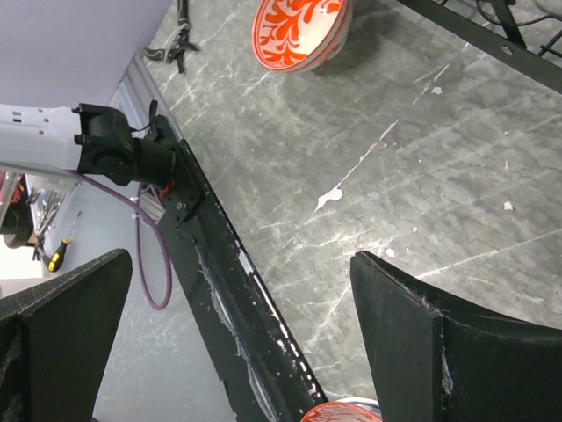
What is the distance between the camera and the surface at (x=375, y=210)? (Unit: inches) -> Its depth is about 13.8 inches.
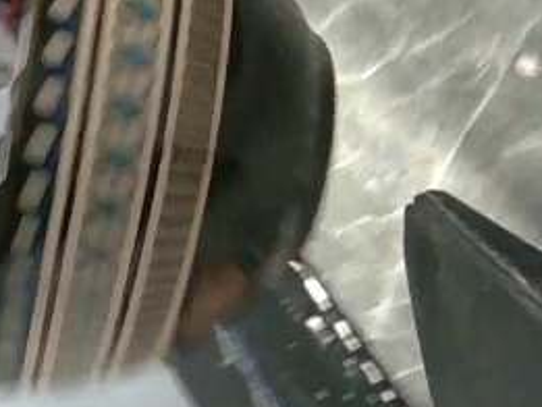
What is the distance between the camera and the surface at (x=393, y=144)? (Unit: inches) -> Its depth is about 13.8 inches.
